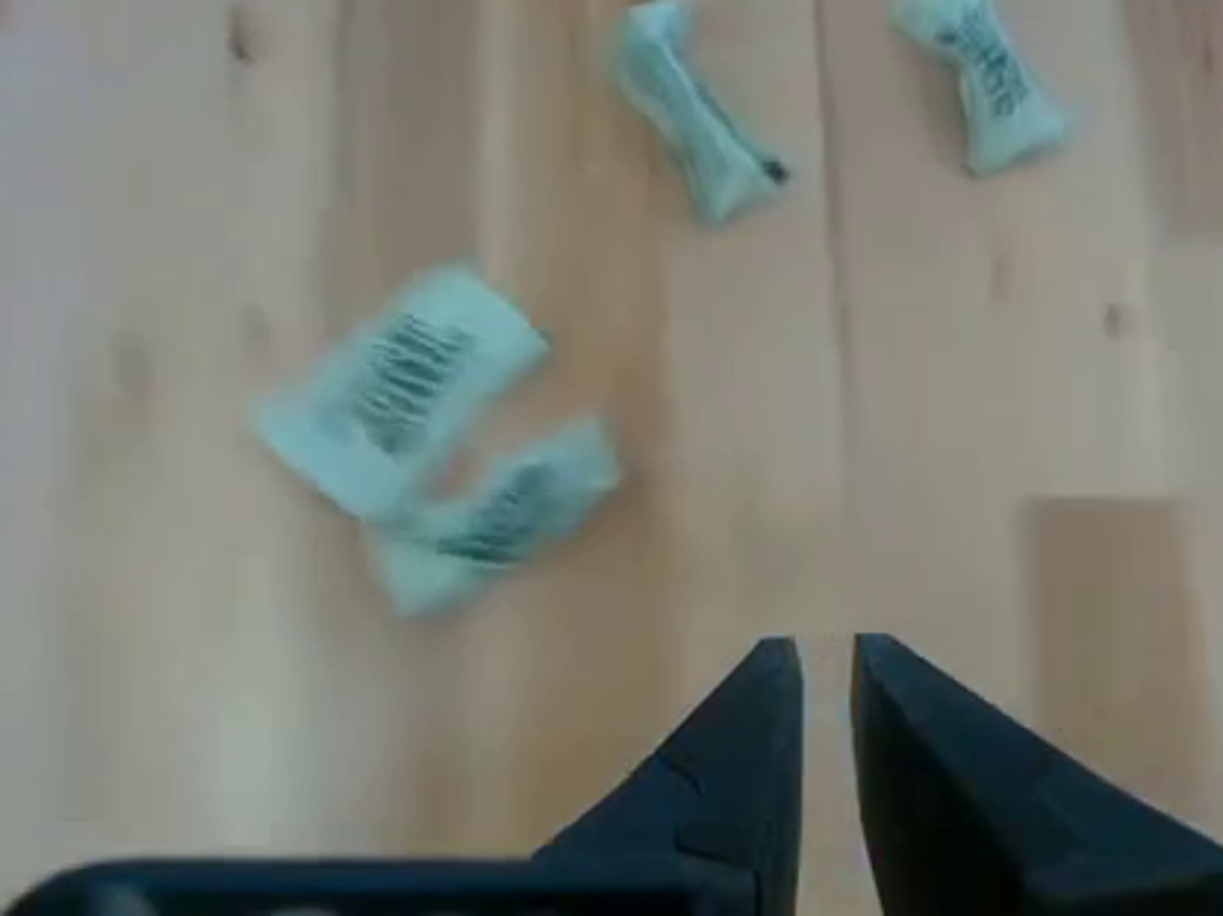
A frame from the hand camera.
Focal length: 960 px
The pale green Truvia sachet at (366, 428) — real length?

60mm

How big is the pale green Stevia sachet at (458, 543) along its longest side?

59mm

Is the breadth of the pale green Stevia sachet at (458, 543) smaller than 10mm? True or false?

false

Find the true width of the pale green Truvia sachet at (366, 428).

35mm

